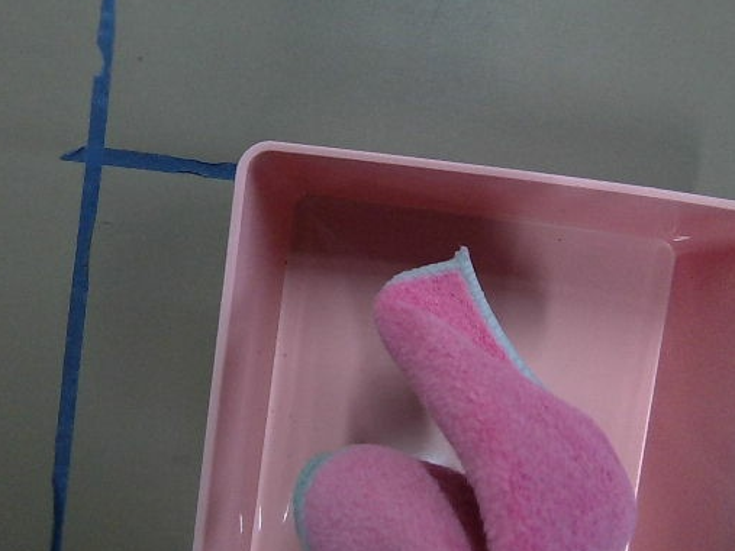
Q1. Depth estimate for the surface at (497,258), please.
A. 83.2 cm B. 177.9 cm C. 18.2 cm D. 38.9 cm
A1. D

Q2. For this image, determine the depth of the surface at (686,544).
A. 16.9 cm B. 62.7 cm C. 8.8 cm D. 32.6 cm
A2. D

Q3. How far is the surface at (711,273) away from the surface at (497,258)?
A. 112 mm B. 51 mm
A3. A

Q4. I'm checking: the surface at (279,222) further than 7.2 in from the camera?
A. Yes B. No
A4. A

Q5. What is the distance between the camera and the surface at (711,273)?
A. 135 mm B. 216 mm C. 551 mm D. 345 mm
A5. D

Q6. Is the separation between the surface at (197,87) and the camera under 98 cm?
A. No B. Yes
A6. B

